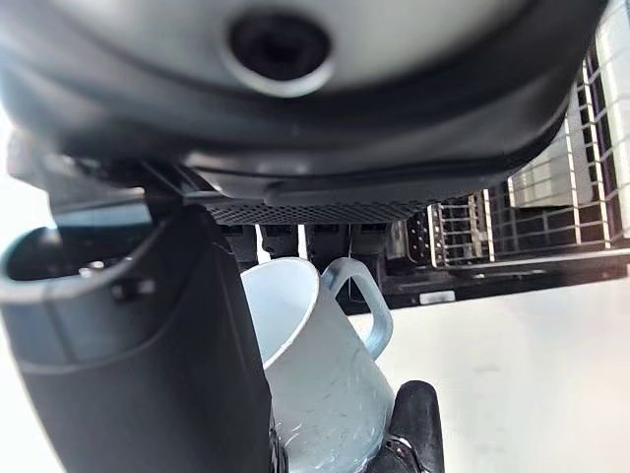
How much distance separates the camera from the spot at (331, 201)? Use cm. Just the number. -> 6.8
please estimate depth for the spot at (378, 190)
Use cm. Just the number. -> 6.6
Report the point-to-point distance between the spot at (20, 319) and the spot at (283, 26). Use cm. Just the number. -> 5.7
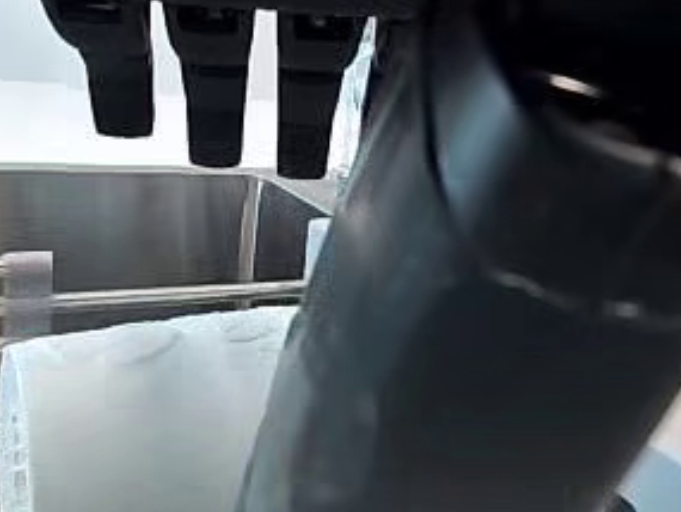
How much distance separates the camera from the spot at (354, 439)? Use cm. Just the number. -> 7.2
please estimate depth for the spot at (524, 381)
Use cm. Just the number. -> 6.3
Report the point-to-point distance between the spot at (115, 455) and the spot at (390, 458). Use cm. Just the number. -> 6.1
